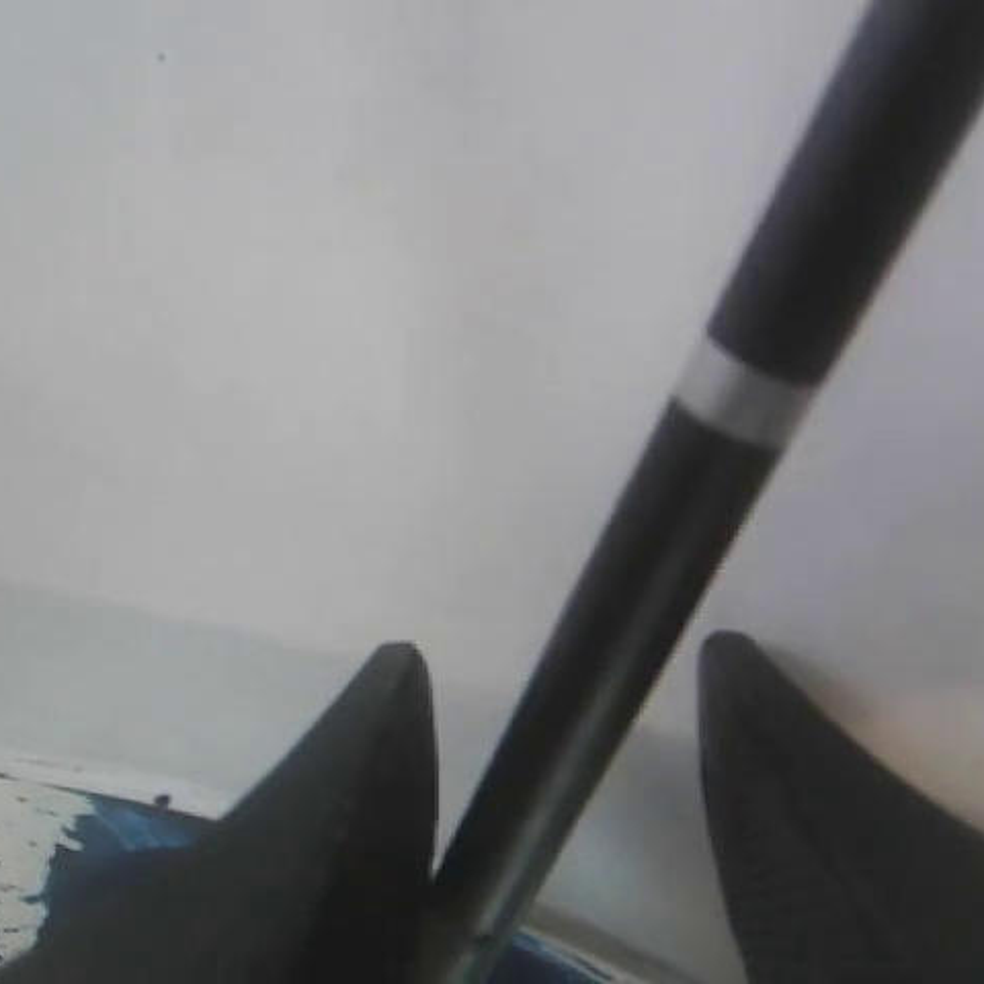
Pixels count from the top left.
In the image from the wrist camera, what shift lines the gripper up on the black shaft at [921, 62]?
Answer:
The move is 34mm to the right and 74mm up.
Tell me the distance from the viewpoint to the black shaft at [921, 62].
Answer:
It's about 96mm away.
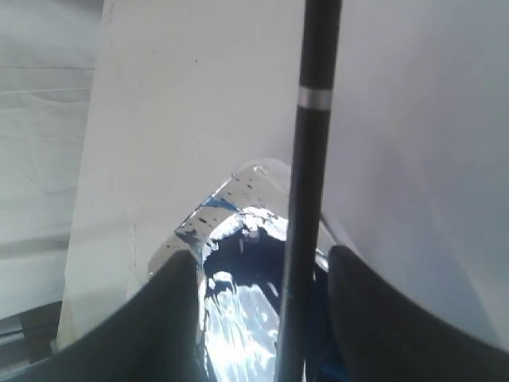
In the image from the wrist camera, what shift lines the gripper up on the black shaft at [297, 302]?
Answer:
The move is 13mm to the right and 10mm down.
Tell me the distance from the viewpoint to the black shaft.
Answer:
It's about 127mm away.
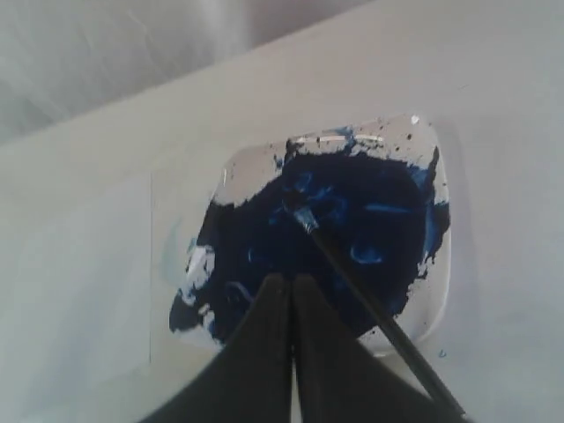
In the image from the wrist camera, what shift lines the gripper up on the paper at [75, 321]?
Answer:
The move is 220mm to the left and 221mm down.
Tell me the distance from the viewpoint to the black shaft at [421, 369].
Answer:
It's about 278mm away.
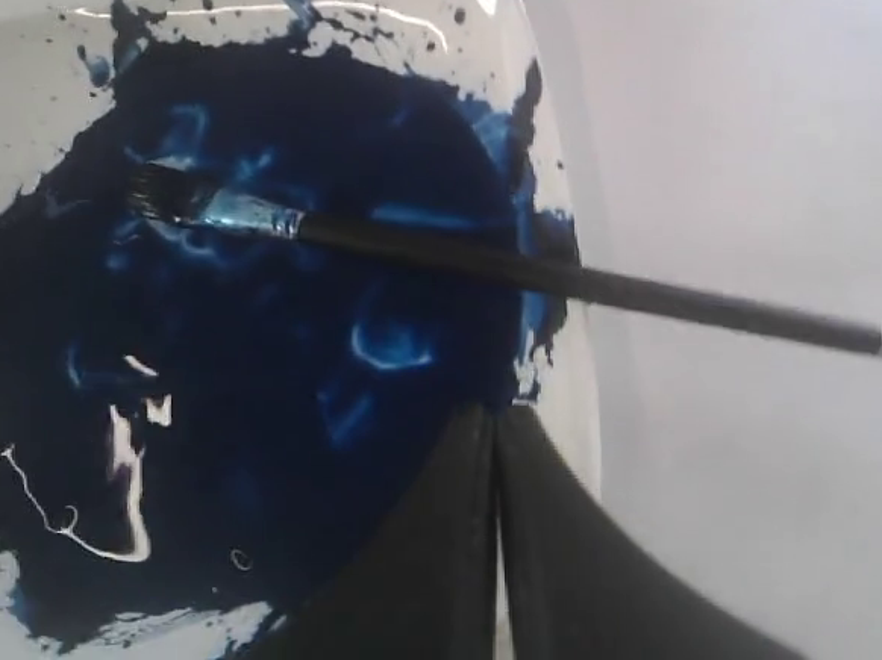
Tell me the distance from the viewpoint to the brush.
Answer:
It's about 281mm away.
